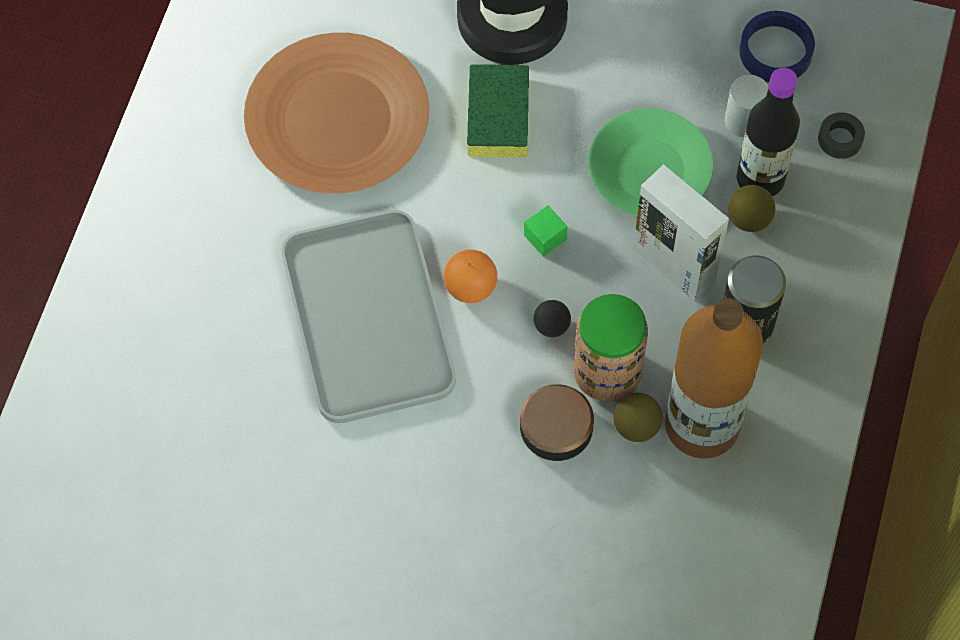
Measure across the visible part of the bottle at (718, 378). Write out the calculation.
True size ≈ 8.4 cm
Edges: (674, 370), (752, 385)
Apparent size = sqrt((752 - 674)^2 + (385 - 370)^2) = 79 px
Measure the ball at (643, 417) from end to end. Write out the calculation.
True size ≈ 5.6 cm
Edges: (613, 417), (662, 417)
Apparent size = 662 - 613 = 49 px
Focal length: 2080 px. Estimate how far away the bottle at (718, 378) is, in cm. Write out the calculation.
Distance = focal length * true size / apparent size = 2080 * 8.4 / 79 = 221.2 cm
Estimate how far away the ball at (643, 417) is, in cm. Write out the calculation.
Distance = focal length * true size / apparent size = 2080 * 5.6 / 49 = 237.7 cm
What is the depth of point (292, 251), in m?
2.514
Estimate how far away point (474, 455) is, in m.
2.405
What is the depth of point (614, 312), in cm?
232.6
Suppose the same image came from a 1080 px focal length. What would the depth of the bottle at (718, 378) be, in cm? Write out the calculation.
Distance = focal length * true size / apparent size = 1080 * 8.4 / 79 = 114.8 cm
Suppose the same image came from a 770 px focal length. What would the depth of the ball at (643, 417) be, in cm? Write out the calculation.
Distance = focal length * true size / apparent size = 770 * 5.6 / 49 = 88.0 cm
